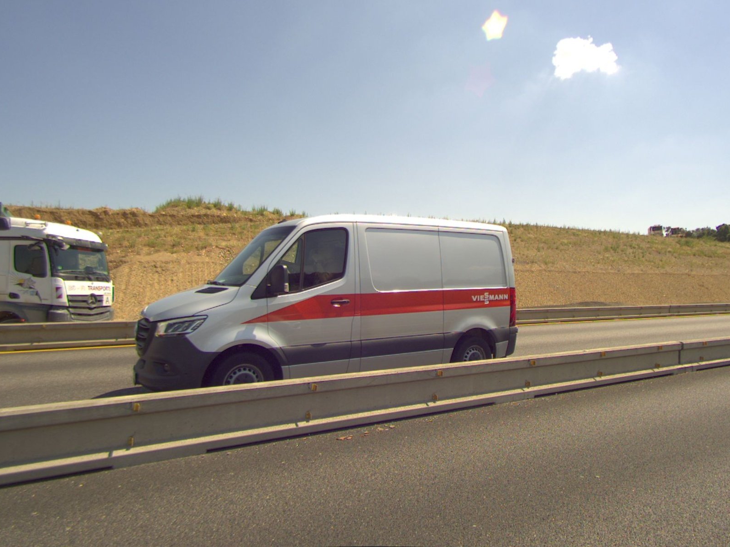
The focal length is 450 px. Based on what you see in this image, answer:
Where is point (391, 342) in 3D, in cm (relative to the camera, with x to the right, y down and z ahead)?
(34, 85, 575)

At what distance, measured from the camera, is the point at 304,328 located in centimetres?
513

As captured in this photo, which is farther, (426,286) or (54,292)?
(54,292)

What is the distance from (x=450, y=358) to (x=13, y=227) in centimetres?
1188

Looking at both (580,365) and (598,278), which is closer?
(580,365)

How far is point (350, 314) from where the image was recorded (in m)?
5.42

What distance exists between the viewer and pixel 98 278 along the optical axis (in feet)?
44.3

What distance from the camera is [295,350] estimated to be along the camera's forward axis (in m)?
5.16

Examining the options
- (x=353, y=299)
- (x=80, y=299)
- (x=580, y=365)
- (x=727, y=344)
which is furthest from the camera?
(x=80, y=299)

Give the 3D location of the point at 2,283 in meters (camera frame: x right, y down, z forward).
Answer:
(-9.28, 0.24, 11.79)

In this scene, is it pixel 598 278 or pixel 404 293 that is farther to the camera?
pixel 598 278

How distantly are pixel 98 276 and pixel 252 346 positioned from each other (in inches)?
416

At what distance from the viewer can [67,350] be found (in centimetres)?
871

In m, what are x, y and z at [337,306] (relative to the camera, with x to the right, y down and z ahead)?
(-0.32, 0.38, 5.41)

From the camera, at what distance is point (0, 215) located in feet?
39.3

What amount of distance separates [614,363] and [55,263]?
1456 cm

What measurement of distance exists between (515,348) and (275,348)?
379cm

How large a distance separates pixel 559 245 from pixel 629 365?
71.7 metres

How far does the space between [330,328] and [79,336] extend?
6932mm

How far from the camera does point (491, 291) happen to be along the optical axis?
21.6ft

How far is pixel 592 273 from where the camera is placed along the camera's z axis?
195 feet

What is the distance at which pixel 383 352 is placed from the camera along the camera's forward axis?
5.65 metres

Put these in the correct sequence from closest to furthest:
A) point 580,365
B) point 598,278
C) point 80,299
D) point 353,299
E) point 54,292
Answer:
1. point 353,299
2. point 580,365
3. point 54,292
4. point 80,299
5. point 598,278
